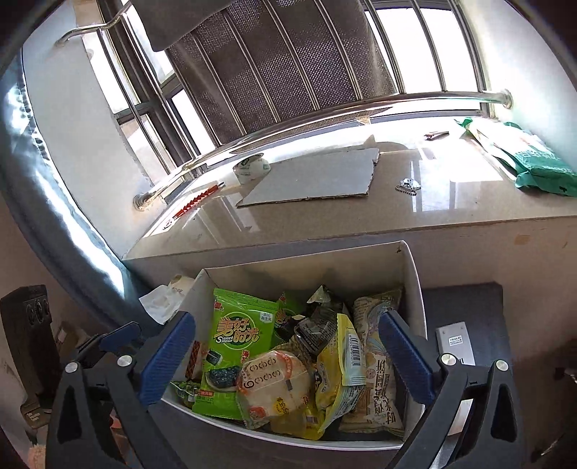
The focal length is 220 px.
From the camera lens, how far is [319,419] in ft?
0.63

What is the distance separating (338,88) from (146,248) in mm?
694

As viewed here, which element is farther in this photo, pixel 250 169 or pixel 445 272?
pixel 250 169

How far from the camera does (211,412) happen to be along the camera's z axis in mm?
182

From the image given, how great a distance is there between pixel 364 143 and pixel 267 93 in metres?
0.33

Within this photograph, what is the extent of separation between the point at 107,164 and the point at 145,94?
40.4 centimetres

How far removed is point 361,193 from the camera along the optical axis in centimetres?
31.2

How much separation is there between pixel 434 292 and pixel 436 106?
2.087ft

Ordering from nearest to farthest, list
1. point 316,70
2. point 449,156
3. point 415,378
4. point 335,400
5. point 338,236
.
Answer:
point 415,378, point 335,400, point 338,236, point 449,156, point 316,70

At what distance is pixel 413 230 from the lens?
22.8 cm

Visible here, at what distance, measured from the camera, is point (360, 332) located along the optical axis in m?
0.23

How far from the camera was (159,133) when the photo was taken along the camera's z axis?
765 millimetres

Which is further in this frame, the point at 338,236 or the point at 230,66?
the point at 230,66

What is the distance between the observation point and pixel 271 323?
24.3 cm

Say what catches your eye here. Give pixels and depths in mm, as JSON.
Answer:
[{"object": "white remote", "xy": [454, 345], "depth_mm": 194}, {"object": "white cardboard box", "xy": [413, 285], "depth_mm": 191}, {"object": "green seaweed packet", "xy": [236, 346], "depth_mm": 223}, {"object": "yellow corn-snack packet", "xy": [341, 364], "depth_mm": 161}, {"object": "round rice-cracker packet", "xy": [274, 382], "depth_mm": 196}]

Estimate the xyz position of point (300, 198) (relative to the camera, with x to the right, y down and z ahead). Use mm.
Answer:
(27, -87, 372)

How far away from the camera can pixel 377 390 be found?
0.579 ft

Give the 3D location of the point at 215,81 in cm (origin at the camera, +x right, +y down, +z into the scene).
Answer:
(-22.3, -54.1, 53.8)
